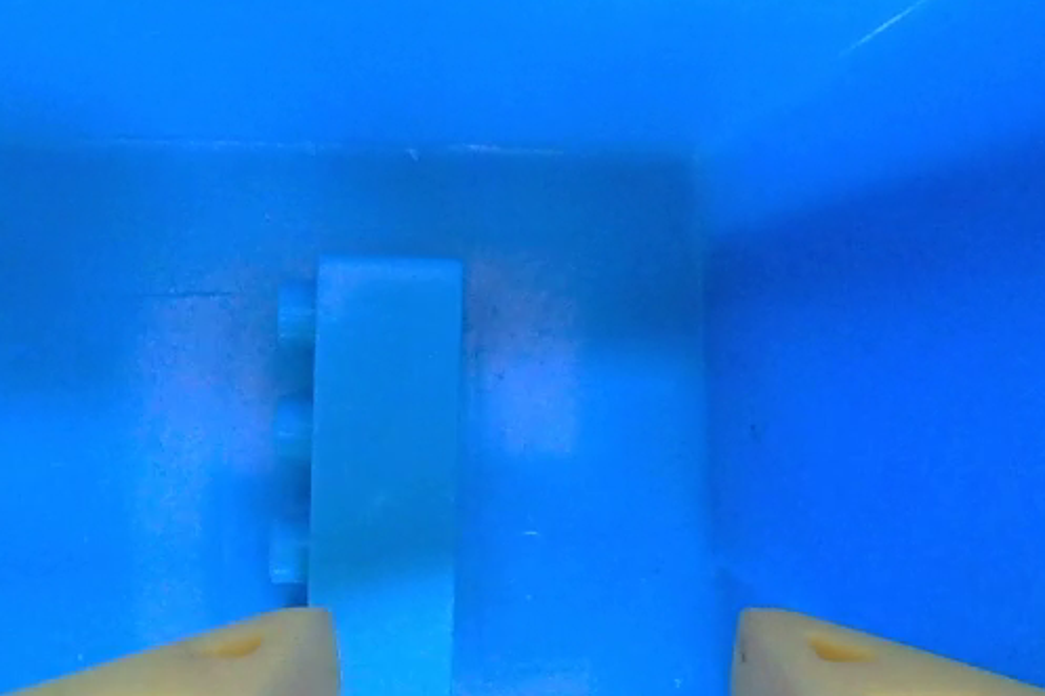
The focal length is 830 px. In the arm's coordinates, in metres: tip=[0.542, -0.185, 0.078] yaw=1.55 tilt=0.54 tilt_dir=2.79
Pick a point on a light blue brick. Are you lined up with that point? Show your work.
Light blue brick: pixel (383, 490)
Where the gripper would land: (482, 570)
Offset right in the picture ≈ -0.016 m
Offset up in the picture ≈ 0.017 m
Picture right, in the arm's axes = (cos(yaw), sin(yaw)) = (cos(1.55), sin(1.55)) = (0.021, 1.000)
Picture up, in the arm's axes = (-sin(yaw), cos(yaw)) = (-1.000, 0.021)
Move = offset right × picture right + offset up × picture up = -0.016 × (0.021, 1.000) + 0.017 × (-1.000, 0.021) = (-0.017, -0.016) m
New position = tip + move = (0.542, -0.185) + (-0.017, -0.016) = (0.525, -0.201) m
Length of the move = √((-0.017)² + (-0.016)²) = 0.023 m
Lined up (within 0.02 m)? 0.023 ≥ 0.02, so no
